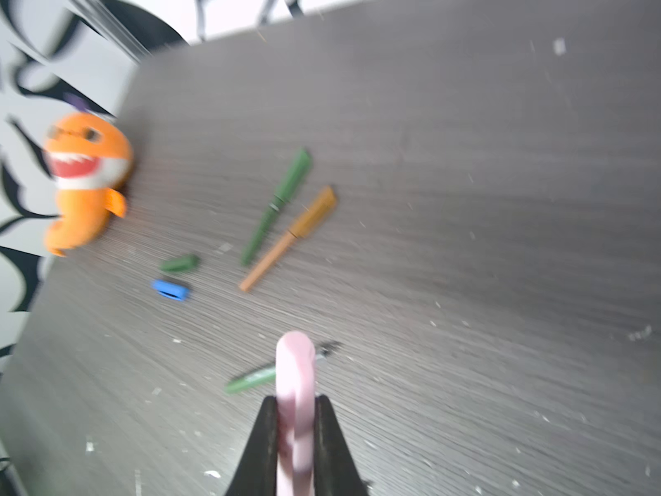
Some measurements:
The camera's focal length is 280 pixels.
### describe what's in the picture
A gripper holds a pink stick-like object above a dark wood-grain surface with pens, small caps and a plush toy scattered on it.

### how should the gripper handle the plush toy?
Gentle squeeze around its soft body

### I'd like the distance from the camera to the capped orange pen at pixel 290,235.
28.4 cm.

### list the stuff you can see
Orange shark-like plush, green and orange pen-like items, a small green cap, a small blue cap, and a pink object in black gripper jaws.

